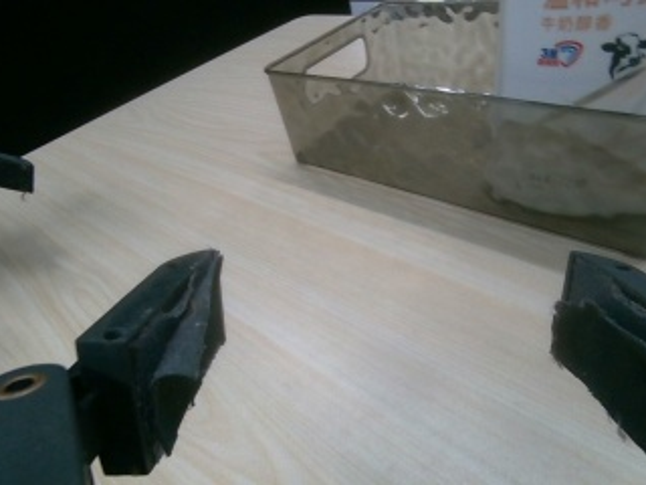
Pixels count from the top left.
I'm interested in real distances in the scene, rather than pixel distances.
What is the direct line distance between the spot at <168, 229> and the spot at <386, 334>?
19.3 cm
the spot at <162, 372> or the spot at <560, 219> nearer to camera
The spot at <162, 372>
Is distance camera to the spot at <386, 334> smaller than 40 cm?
Yes
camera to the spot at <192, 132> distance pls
45.2 cm
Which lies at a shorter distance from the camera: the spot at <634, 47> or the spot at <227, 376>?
The spot at <634, 47>
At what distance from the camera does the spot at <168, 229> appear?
33.1 cm
